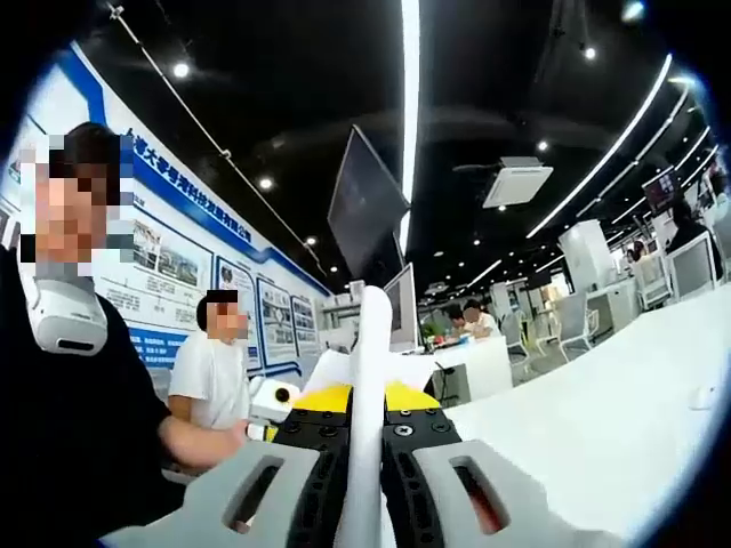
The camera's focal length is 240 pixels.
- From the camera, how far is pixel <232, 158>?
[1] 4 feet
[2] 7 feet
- [2]
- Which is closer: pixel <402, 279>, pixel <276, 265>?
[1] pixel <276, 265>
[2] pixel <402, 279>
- [2]
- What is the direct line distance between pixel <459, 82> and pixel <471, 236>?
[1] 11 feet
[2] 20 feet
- [1]
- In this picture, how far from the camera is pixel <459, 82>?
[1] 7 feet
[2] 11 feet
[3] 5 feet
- [3]
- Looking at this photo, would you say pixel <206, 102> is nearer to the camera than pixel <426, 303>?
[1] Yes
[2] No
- [1]
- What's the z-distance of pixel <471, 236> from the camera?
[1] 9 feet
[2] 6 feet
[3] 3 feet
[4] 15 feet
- [4]
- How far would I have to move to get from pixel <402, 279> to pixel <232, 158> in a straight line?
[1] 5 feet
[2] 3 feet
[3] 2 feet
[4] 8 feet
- [4]
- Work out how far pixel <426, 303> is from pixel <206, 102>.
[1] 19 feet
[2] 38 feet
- [1]
